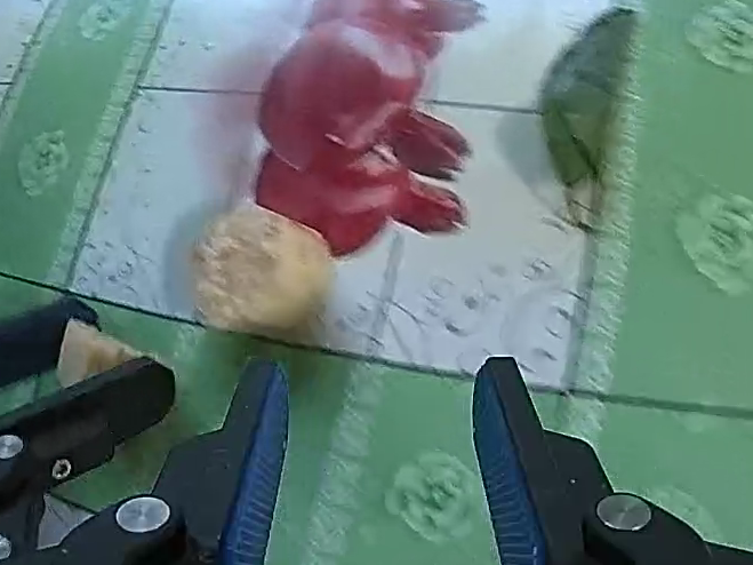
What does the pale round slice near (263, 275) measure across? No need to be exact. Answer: Something like 4 centimeters.
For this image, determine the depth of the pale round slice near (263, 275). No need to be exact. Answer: I'd say 16 centimeters.
